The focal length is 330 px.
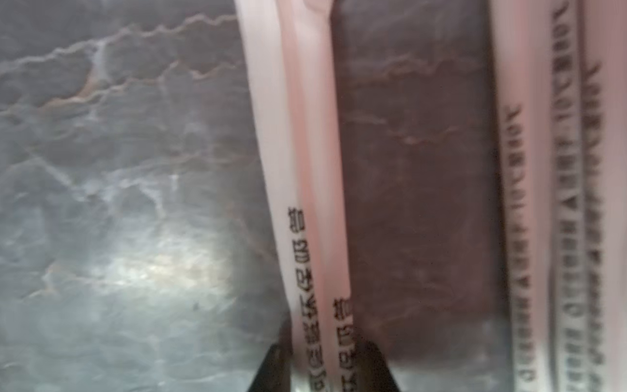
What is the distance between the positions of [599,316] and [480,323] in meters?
0.034

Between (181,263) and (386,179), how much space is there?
0.059 m

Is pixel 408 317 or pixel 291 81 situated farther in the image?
pixel 408 317

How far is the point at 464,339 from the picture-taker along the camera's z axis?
98mm

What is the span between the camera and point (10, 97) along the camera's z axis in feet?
0.259

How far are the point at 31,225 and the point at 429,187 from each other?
0.344ft

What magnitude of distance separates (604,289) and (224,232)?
0.352ft

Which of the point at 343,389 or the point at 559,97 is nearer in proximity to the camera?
the point at 559,97

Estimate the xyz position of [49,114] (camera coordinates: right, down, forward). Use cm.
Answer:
(-6.4, -1.8, 8.0)

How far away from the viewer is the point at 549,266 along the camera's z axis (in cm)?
9.0

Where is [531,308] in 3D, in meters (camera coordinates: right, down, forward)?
(0.063, 0.030, 0.095)

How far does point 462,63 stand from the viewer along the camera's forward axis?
75 mm

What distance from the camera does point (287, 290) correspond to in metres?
0.091

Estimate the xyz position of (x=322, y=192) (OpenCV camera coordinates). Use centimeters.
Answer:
(0.2, -0.1, 8.3)

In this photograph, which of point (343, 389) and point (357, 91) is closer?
point (357, 91)

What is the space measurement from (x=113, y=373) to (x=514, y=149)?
0.127m

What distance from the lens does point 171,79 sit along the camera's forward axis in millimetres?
77

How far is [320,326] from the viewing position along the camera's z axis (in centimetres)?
9.3

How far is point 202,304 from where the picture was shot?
0.095 metres

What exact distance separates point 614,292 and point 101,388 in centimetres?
15.3

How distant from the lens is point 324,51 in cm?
7.3
